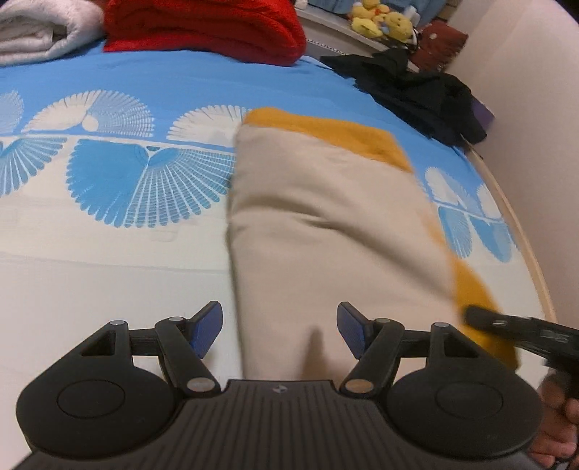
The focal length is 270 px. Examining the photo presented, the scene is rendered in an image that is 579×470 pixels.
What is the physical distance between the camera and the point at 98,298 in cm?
23.5

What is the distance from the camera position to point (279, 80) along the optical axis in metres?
0.636

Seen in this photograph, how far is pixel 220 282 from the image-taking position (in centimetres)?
29.3

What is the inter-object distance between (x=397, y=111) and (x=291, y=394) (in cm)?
100.8

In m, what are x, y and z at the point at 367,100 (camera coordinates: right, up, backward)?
(0.285, 0.478, -0.793)

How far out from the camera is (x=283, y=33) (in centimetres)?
57.1

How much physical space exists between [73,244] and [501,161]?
1726 millimetres

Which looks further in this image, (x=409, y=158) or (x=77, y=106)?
(x=409, y=158)

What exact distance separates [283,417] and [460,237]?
2.167ft

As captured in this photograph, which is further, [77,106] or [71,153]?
[77,106]

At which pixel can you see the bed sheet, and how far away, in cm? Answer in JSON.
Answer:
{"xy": [108, 173], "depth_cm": 31.8}

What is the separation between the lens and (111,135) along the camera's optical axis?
0.354 meters

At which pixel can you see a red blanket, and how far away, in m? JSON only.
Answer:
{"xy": [203, 25], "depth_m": 0.520}

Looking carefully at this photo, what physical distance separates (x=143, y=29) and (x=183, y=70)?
21.5 cm

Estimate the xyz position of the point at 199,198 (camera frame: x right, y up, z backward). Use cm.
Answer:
(-11.2, 5.8, -34.8)

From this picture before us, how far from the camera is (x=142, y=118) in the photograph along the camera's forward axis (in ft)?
1.298

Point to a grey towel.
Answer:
(39, 32)

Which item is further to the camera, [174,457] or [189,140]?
[189,140]

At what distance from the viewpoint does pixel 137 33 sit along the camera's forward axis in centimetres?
48.5

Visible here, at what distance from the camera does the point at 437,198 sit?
602 mm
